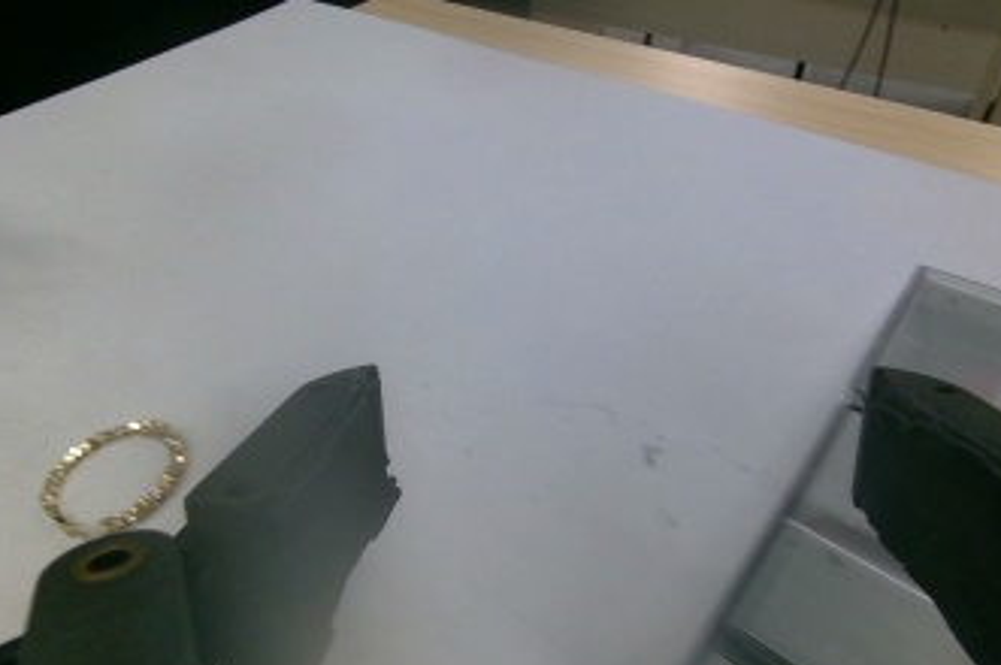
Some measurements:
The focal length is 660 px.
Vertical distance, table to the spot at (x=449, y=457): 0.0 cm.
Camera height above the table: 17.6 cm.
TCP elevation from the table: 8.9 cm.
